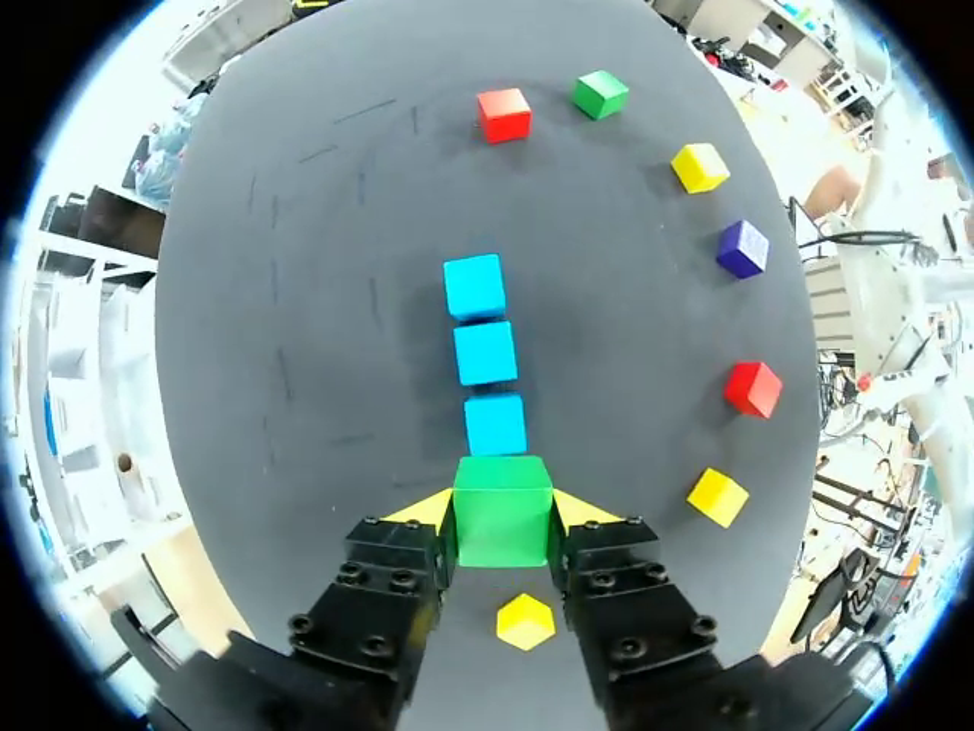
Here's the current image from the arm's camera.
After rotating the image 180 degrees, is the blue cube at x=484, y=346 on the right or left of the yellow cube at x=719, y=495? Right.
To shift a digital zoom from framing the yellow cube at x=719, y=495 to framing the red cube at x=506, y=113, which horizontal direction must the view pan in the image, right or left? Left.
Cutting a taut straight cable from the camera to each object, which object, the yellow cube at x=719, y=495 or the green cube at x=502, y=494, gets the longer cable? The yellow cube.
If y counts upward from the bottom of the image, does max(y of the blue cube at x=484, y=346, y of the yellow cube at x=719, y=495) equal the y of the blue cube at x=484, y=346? Yes.
